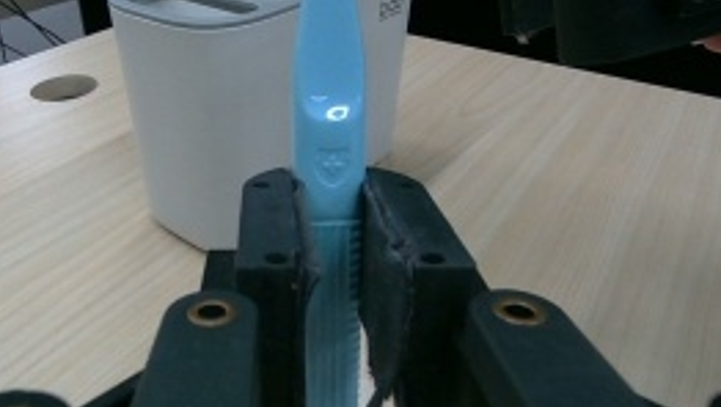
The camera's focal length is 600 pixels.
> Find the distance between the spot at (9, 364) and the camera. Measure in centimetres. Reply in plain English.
From the look of it, the spot at (9, 364) is 21.3 cm from the camera.
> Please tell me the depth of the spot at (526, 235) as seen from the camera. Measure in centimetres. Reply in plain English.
The spot at (526, 235) has a depth from the camera of 30.5 cm.
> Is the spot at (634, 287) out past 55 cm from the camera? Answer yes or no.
no
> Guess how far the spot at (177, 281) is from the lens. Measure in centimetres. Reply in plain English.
The estimated depth of the spot at (177, 281) from the camera is 25.8 cm.
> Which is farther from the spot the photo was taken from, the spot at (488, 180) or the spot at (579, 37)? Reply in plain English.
Comparing the spot at (579, 37) and the spot at (488, 180), the more distant object is the spot at (488, 180).
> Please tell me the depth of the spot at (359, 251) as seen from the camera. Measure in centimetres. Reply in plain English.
The picture puts the spot at (359, 251) at a depth of 9.2 cm.
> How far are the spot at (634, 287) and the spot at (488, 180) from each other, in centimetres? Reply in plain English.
The Euclidean distance from the spot at (634, 287) to the spot at (488, 180) measures 9.6 cm.
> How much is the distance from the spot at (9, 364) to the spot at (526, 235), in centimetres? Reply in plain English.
The vector from the spot at (9, 364) to the spot at (526, 235) has a length of 23.6 cm.
